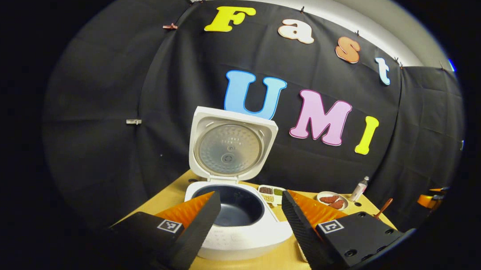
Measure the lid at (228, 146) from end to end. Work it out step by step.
Actual size ≈ 22.7 cm
Opposite edges: (189, 140), (268, 154)
Size in the image = sqrt((268 - 189)^2 + (154 - 140)^2) = 80 px
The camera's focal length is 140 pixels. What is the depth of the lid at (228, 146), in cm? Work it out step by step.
Depth = focal length * actual size / size in the image = 140 * 22.7 / 80 = 39.7 cm
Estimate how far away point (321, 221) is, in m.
0.074
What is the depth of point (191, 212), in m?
0.095
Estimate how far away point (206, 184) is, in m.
0.398
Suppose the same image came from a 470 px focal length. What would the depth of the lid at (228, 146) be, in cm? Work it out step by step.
Depth = focal length * actual size / size in the image = 470 * 22.7 / 80 = 133.4 cm
